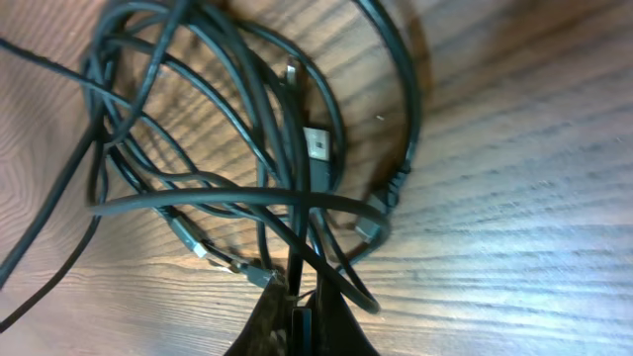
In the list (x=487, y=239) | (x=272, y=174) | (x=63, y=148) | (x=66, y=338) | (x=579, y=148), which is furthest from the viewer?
(x=66, y=338)

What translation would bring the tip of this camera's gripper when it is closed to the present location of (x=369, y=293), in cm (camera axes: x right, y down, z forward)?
(2.6, 2.0, 5.6)

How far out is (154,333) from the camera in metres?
0.33

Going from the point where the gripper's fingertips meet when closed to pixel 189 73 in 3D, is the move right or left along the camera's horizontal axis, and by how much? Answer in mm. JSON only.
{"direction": "left", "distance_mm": 52}

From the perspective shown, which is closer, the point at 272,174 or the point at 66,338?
the point at 272,174

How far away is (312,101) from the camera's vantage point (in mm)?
121

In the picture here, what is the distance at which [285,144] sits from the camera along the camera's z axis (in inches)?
4.77

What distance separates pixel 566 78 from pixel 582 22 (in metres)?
0.01

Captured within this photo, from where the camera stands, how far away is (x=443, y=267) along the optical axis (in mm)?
127

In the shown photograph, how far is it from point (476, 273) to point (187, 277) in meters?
0.20

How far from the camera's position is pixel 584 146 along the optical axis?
8.8 cm

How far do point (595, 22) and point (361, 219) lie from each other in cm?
8.9

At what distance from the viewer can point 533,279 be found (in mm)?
112

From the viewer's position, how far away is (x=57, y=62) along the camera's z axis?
0.19 m

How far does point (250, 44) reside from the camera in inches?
4.80

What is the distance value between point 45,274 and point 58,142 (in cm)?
30.2

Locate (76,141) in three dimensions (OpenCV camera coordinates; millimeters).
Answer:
(-164, -24, 220)

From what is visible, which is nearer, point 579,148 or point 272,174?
point 579,148

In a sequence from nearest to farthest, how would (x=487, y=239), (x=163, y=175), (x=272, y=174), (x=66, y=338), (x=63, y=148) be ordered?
(x=487, y=239) < (x=272, y=174) < (x=163, y=175) < (x=63, y=148) < (x=66, y=338)

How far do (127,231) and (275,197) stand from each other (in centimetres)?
20.4

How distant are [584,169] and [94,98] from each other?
0.22m

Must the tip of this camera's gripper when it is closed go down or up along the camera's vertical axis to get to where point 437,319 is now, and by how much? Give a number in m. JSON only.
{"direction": "down", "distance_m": 0.029}

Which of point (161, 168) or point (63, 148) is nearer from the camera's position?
point (161, 168)

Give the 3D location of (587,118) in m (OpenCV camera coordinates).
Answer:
(0.073, -0.016, 0.085)

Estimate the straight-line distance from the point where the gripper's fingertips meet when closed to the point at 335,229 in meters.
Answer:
0.05

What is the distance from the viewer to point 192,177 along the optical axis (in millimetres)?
167

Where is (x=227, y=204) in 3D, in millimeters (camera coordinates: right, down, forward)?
(-43, 14, 160)
